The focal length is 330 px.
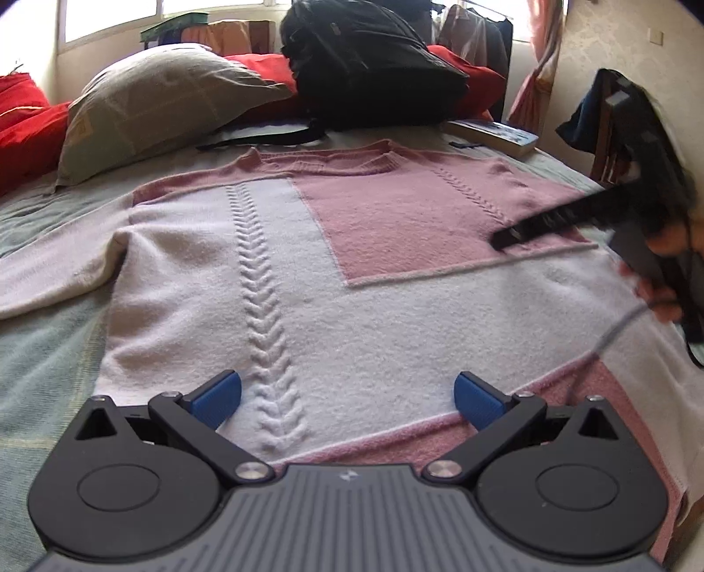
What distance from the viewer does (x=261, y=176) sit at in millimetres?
339

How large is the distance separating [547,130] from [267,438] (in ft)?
7.123

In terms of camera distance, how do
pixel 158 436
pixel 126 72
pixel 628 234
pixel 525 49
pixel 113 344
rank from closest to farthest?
pixel 158 436 → pixel 113 344 → pixel 628 234 → pixel 126 72 → pixel 525 49

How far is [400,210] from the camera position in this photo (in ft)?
0.948

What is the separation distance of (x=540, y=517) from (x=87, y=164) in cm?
63.9

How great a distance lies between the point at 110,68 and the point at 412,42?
729 millimetres

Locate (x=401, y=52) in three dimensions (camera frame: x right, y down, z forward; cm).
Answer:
(9.9, -45.6, 48.4)

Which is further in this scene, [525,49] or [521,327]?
[525,49]

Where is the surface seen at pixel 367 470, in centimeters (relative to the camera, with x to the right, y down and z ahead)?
(0.4, 3.6, 6.1)

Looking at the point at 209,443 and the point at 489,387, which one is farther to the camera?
the point at 489,387

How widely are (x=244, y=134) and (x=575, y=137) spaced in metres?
1.216

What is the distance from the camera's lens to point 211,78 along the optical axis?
0.454 m

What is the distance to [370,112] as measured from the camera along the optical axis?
0.540 meters

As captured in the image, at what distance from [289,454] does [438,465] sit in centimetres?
7.7

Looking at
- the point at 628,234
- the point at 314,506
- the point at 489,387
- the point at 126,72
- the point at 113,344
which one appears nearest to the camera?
the point at 314,506

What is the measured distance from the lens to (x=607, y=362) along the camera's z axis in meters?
0.165

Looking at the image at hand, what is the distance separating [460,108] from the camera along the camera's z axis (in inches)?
30.78

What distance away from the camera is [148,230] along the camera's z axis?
0.215 m

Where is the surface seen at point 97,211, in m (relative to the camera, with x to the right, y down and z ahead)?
(-0.277, -0.095, 0.277)

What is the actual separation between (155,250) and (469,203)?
0.292 metres

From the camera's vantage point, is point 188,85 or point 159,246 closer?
point 159,246

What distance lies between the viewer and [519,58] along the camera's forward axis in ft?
4.971

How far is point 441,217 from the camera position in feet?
0.929
